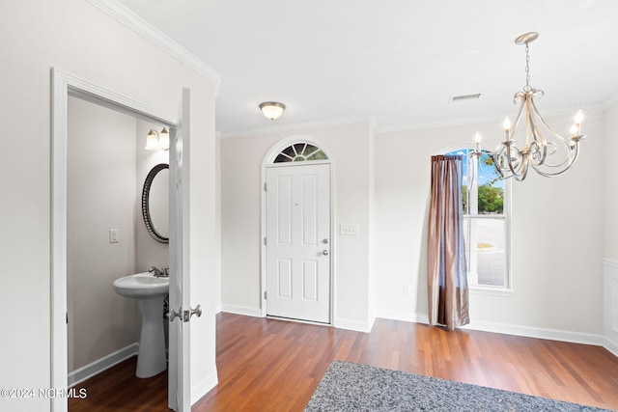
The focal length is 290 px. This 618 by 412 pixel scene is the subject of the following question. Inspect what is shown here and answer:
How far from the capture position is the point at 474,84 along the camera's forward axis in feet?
8.47

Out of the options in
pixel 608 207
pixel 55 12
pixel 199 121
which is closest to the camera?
pixel 55 12

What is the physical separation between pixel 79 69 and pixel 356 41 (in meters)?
1.58

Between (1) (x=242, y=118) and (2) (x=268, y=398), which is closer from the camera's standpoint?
(2) (x=268, y=398)

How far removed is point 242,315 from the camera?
4.01 m

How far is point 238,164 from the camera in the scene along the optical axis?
163 inches

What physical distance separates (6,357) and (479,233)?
13.5 feet

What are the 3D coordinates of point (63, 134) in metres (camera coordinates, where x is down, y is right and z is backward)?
(-0.33, -1.13, -1.34)

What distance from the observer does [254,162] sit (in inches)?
159

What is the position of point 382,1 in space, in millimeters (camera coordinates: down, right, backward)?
(-1087, 392, -1550)

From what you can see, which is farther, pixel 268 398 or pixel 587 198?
pixel 587 198

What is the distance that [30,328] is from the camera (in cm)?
122

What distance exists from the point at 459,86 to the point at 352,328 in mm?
2809

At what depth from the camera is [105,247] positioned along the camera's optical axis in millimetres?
2674

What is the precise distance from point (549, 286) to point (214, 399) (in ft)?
11.8

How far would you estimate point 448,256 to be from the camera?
350 centimetres

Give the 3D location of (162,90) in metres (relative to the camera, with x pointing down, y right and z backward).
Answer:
(-0.76, -0.95, -1.90)

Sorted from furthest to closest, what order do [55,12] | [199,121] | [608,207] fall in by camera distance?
1. [608,207]
2. [199,121]
3. [55,12]

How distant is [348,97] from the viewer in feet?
9.52

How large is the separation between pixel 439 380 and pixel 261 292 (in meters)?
2.33

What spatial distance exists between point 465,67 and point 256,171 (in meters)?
2.68

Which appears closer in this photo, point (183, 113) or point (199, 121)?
point (183, 113)

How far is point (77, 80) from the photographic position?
1.40 meters
